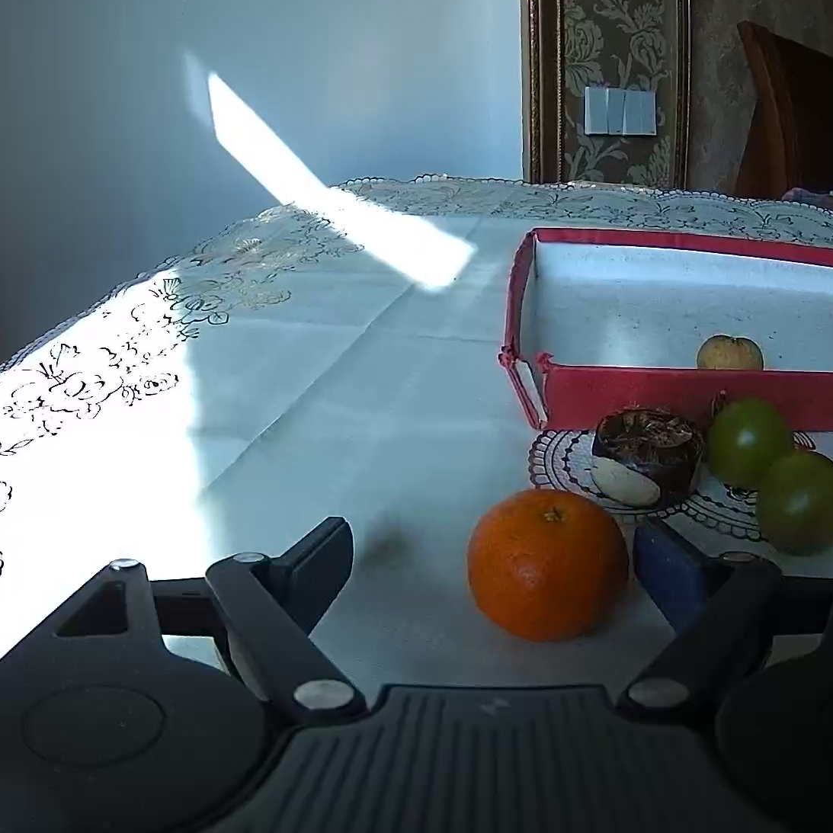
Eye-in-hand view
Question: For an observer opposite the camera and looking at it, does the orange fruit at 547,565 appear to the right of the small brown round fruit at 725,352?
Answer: yes

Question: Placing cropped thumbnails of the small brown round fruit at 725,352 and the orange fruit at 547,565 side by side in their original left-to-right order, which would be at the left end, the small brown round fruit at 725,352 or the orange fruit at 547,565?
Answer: the orange fruit

